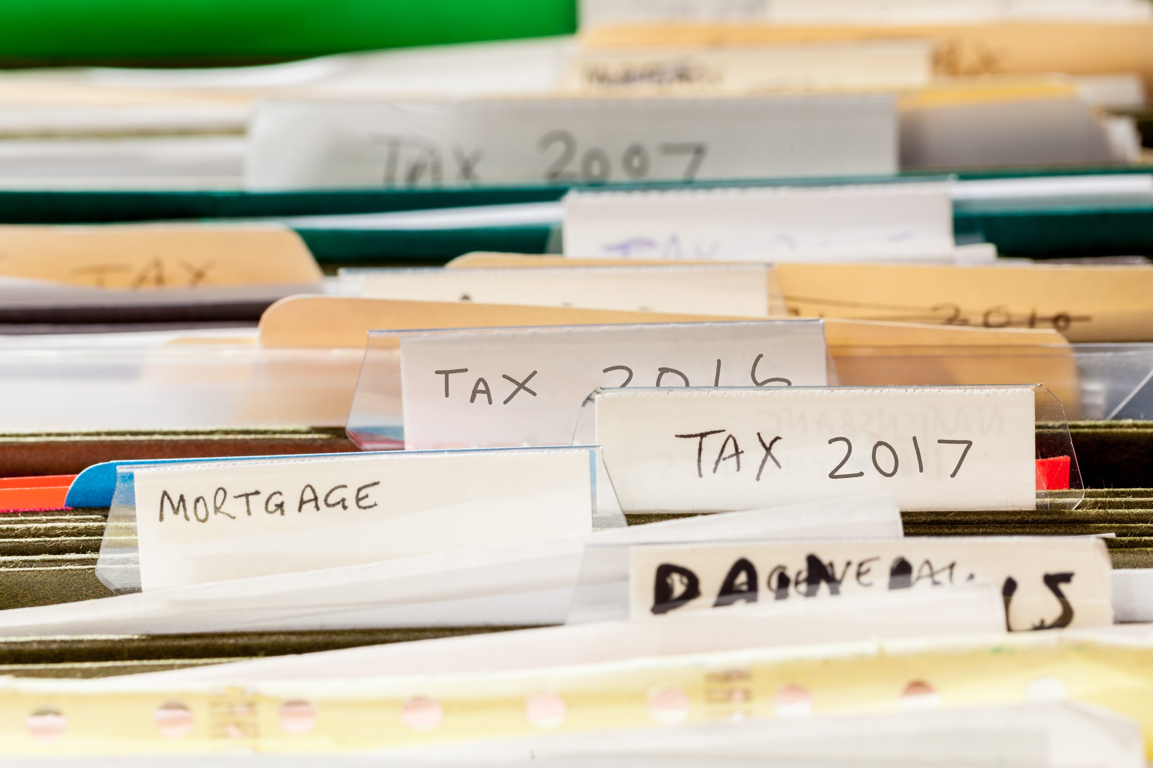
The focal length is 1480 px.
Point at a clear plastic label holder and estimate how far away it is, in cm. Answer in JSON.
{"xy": [124, 501], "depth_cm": 16.5}
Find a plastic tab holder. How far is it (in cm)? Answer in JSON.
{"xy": [342, 511], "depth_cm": 16.6}
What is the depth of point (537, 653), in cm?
15.9
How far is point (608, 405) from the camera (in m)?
0.17
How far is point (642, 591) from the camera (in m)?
0.16
